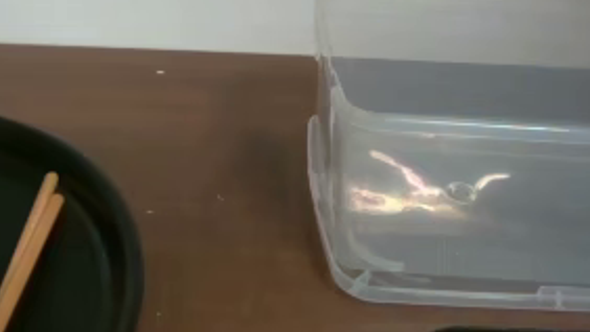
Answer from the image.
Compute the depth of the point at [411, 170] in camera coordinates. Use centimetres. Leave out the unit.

32

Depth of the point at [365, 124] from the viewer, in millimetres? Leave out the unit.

301

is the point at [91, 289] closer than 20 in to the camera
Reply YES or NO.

YES

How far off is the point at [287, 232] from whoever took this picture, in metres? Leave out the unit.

0.40

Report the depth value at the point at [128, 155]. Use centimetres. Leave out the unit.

46

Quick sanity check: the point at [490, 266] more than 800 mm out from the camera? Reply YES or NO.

NO

